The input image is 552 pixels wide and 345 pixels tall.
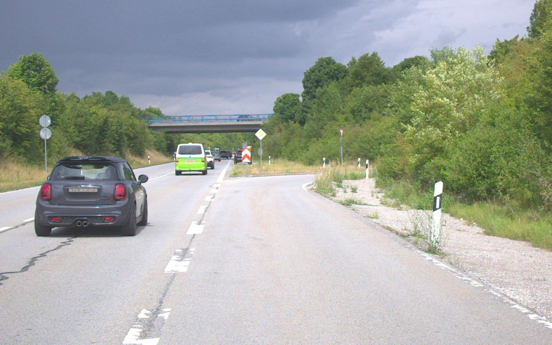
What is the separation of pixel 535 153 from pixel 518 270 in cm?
997

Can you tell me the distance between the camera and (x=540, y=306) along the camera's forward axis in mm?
10061

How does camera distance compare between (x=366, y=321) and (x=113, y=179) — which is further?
(x=113, y=179)

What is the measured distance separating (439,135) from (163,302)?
980 inches

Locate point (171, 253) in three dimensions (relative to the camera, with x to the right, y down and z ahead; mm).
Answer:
(-1482, 1145, 14507)

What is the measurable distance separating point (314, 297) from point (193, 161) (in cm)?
5168

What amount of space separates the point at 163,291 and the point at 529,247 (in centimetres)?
905

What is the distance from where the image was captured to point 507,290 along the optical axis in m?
10.8

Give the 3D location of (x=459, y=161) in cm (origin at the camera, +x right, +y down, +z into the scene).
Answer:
(513, -31, 2873)

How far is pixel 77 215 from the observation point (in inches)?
659

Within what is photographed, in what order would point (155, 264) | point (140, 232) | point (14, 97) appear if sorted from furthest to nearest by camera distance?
point (14, 97) → point (140, 232) → point (155, 264)

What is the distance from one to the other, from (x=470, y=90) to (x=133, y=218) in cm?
1854

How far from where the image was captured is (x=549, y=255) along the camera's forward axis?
16.8m

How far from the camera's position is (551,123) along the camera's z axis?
93.9ft

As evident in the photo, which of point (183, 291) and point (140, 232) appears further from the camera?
point (140, 232)

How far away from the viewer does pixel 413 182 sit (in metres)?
38.0

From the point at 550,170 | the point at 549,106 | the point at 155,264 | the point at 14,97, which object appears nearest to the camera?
the point at 155,264

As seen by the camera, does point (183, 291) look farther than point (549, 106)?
No

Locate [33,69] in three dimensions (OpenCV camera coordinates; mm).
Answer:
(-18249, -7684, 77206)

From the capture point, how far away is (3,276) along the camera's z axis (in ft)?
39.2

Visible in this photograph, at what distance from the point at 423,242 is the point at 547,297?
5.97 m

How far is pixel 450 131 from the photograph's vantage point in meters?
32.2

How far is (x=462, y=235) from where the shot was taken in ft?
64.7
